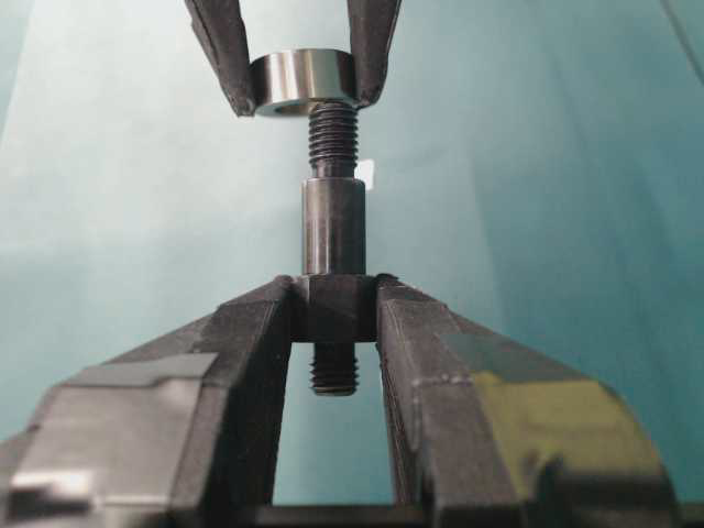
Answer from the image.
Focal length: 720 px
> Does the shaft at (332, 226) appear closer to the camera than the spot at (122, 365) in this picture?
No
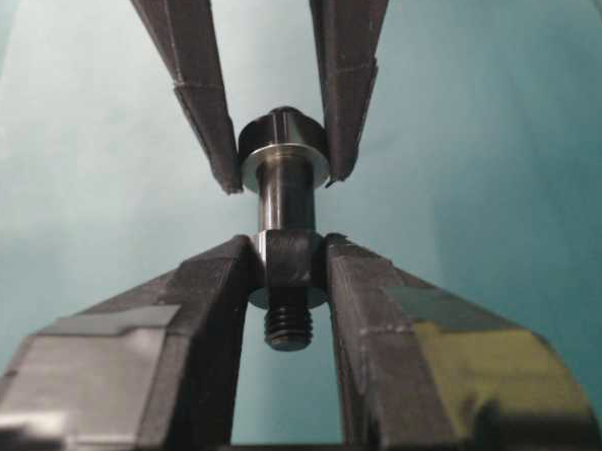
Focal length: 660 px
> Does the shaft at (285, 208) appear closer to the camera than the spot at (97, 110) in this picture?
Yes
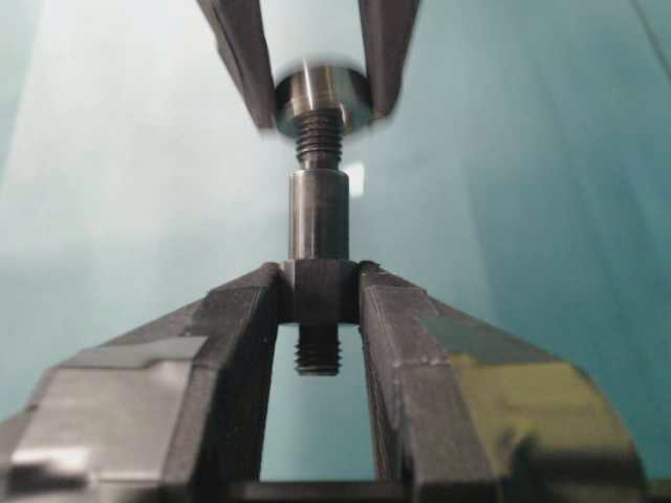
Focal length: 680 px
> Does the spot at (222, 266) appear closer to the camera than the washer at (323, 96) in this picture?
No
